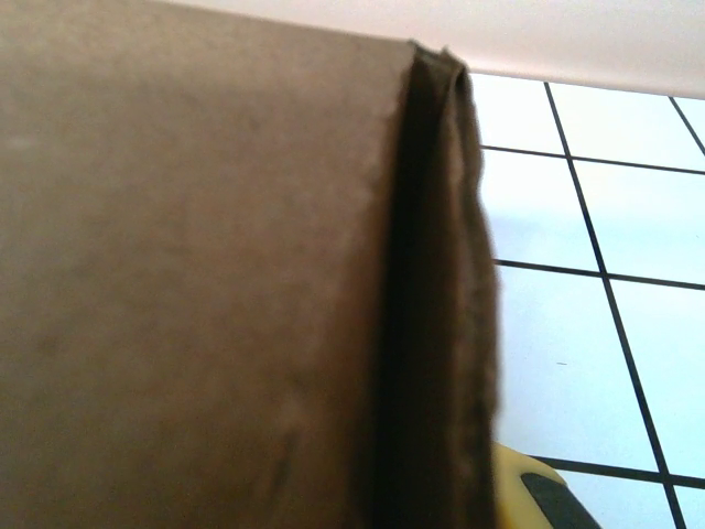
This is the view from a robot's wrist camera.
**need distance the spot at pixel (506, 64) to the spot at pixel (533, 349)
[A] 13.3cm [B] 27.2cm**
[B]

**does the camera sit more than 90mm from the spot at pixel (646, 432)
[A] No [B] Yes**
[B]

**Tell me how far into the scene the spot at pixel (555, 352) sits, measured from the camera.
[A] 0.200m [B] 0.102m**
[A]

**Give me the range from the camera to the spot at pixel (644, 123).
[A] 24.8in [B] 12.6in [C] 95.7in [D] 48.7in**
[B]

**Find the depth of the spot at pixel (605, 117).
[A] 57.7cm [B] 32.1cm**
[B]

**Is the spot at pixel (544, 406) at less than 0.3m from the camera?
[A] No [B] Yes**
[B]

